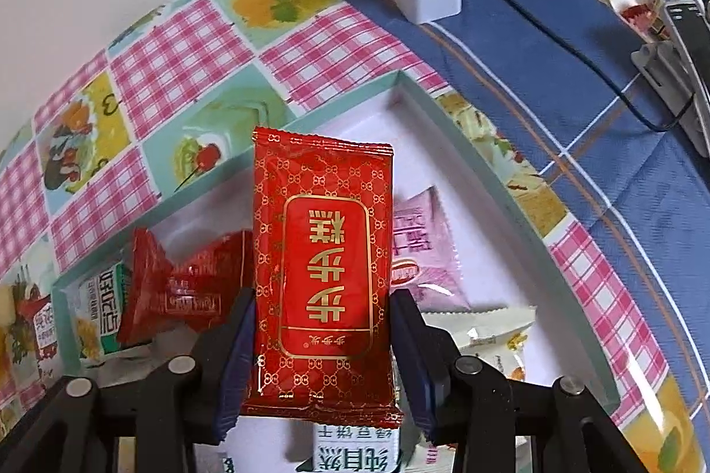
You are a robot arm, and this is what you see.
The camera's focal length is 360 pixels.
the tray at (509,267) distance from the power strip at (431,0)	20.2 centimetres
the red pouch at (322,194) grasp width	4.7 centimetres
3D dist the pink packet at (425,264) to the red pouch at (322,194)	5.9 centimetres
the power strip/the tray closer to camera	the tray
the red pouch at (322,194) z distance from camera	13.5 centimetres
